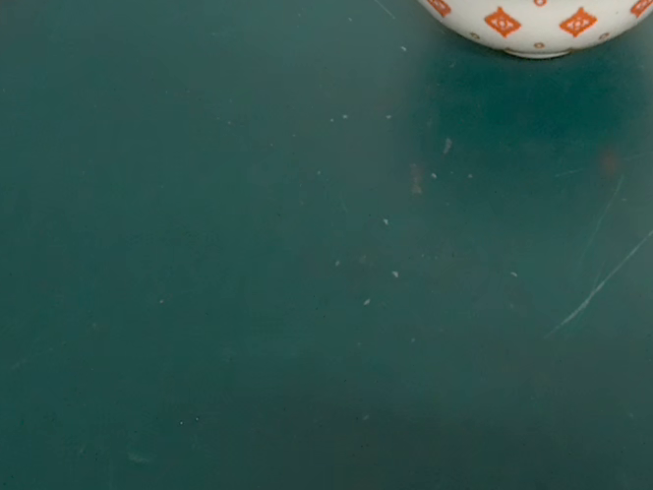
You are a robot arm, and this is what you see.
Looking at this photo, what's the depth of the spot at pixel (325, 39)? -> ~0.253 meters
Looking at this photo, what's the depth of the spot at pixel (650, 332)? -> ~0.161 meters
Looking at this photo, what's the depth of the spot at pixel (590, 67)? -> ~0.216 meters
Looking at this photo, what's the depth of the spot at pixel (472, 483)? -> ~0.156 meters
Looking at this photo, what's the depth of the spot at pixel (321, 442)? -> ~0.172 meters
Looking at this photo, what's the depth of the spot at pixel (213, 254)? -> ~0.211 meters
